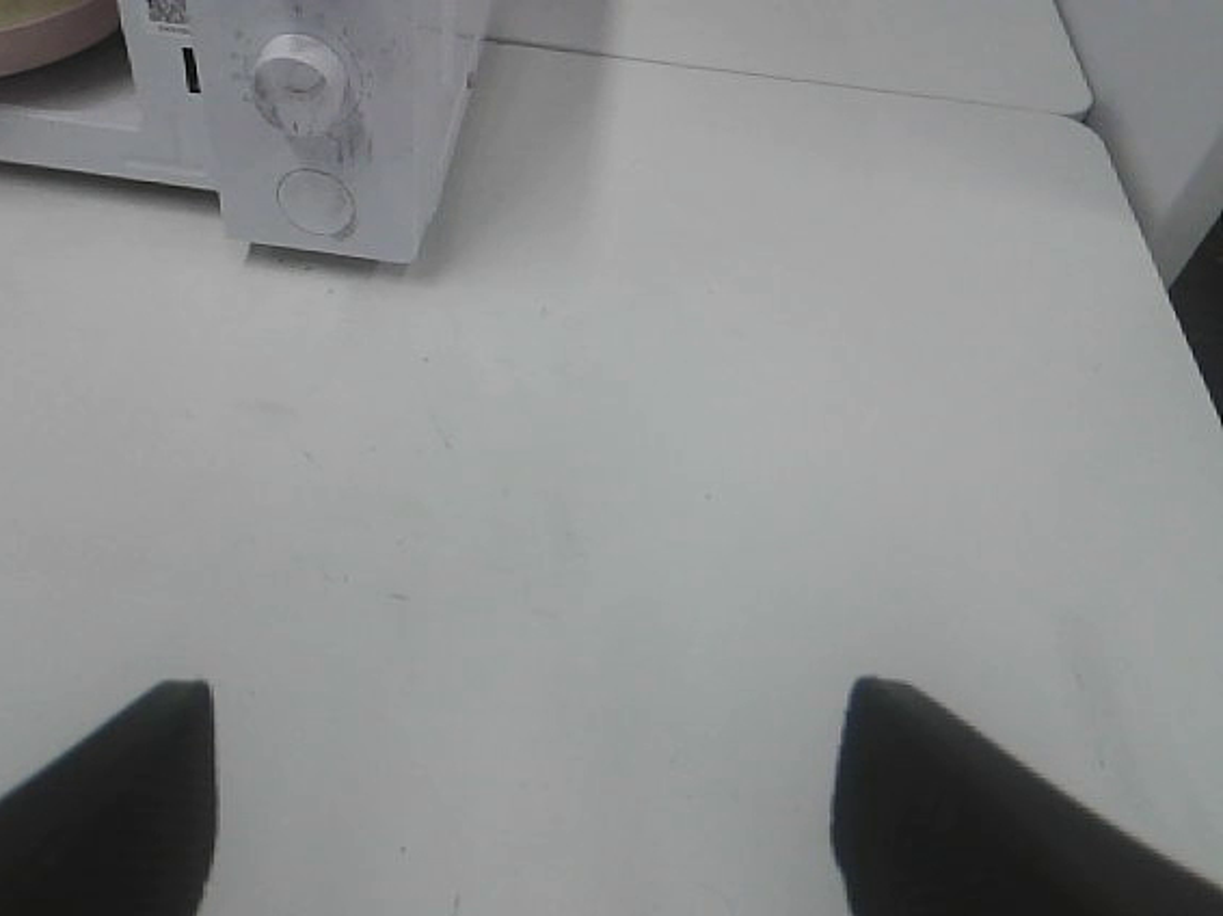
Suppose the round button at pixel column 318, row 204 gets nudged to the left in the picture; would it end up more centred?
no
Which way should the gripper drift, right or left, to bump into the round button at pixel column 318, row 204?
left
